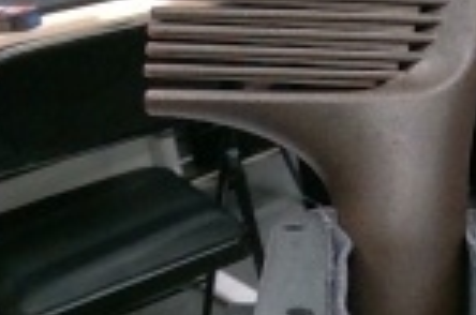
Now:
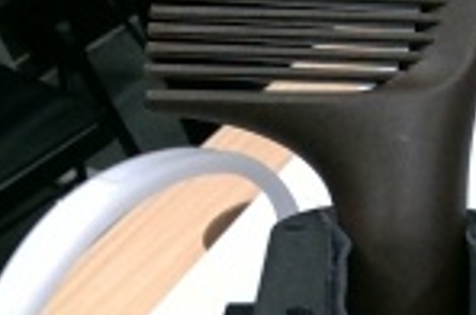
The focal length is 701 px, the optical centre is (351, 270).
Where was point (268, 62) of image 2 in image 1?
moved
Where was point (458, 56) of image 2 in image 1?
moved
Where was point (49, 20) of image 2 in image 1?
[222, 144]
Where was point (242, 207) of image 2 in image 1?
out of view
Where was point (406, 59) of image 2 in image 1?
moved
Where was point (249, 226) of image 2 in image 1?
out of view
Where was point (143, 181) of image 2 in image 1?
out of view
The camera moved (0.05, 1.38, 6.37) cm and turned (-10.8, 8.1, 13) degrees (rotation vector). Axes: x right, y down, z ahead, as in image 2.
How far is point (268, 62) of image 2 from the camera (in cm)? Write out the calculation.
Match in image 1: it moved, so can't triangulate
Depth: about 9.1 cm
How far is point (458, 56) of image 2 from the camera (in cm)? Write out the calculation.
Match in image 1: it moved, so can't triangulate
Depth: about 9.0 cm
